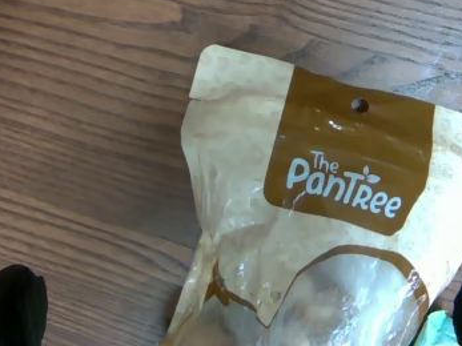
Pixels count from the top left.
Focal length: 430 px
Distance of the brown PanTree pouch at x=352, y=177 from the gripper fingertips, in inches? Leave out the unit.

3.9

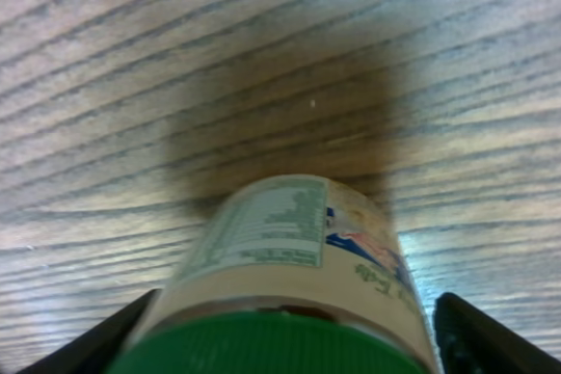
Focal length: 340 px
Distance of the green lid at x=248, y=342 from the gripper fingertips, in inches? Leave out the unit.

1.7

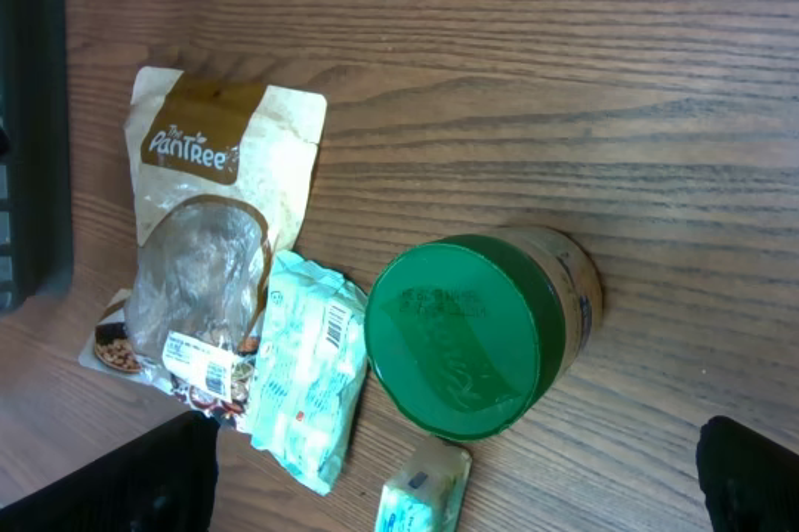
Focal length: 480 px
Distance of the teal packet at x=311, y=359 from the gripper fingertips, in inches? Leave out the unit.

8.0

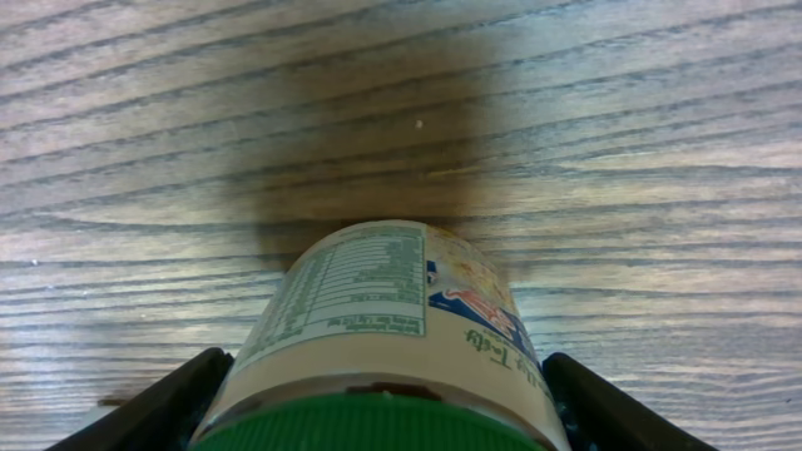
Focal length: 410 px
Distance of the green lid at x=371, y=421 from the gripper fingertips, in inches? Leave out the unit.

1.6

